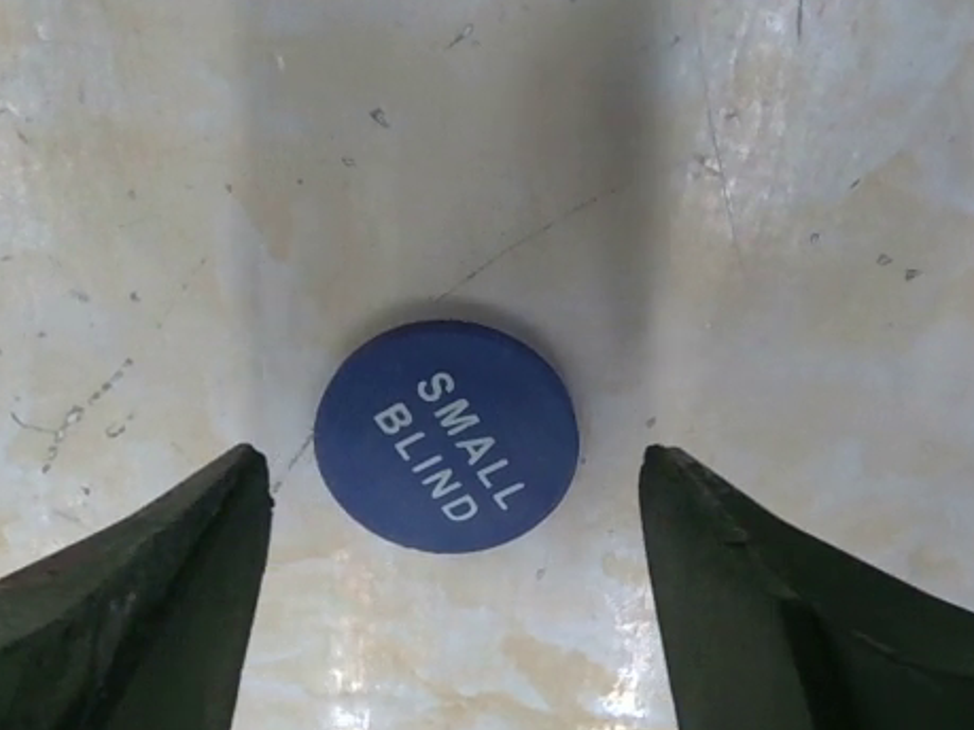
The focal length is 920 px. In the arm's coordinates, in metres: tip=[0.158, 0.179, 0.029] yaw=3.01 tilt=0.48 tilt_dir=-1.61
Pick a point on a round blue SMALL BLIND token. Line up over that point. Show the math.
Round blue SMALL BLIND token: pixel (442, 419)
Where the gripper would land: (460, 461)
Offset right in the picture ≈ -0.003 m
Offset up in the picture ≈ 0.009 m
Picture right, in the arm's axes = (cos(yaw), sin(yaw)) = (cos(3.01), sin(3.01)) = (-0.991, 0.131)
Picture up, in the arm's axes = (-sin(yaw), cos(yaw)) = (-0.131, -0.991)
Move = offset right * picture right + offset up * picture up = -0.003 * (-0.991, 0.131) + 0.009 * (-0.131, -0.991) = (0.002, -0.009) m
Target = tip + move = (0.158, 0.179) + (0.002, -0.009) = (0.160, 0.170) m
Length of the move = sqrt(0.002^2 + (-0.009)^2) = 0.009 m
Lined up before moving (within 0.02 m)? 0.009 < 0.02, so yes
